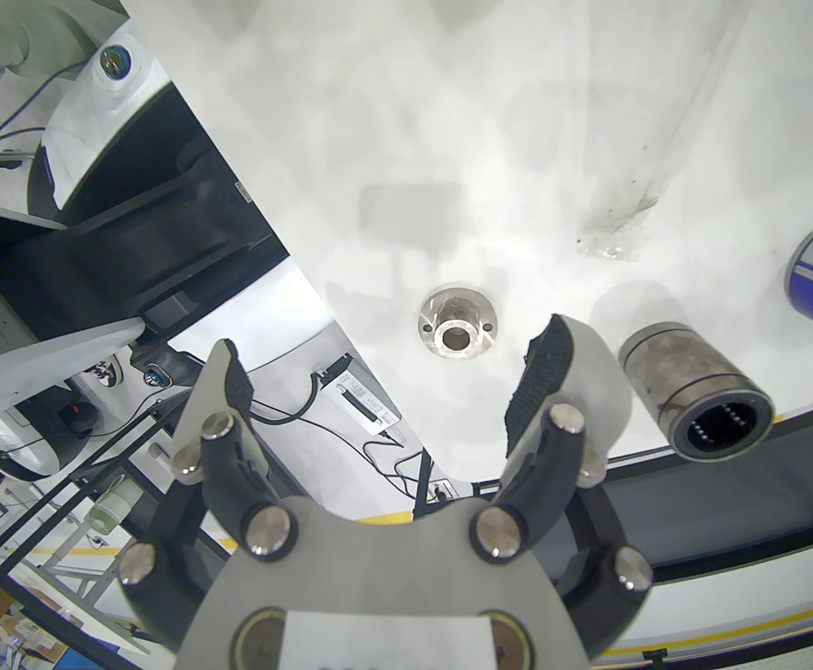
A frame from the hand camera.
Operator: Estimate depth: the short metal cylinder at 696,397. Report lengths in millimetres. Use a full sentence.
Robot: The camera is separated from the short metal cylinder at 696,397 by 139 millimetres.
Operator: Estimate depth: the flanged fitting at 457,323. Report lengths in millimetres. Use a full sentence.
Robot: The camera is separated from the flanged fitting at 457,323 by 202 millimetres.
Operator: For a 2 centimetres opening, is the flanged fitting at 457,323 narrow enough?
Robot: nope
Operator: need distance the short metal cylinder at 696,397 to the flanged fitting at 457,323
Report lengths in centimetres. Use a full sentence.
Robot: The Euclidean distance from the short metal cylinder at 696,397 to the flanged fitting at 457,323 measures 13.2 centimetres.
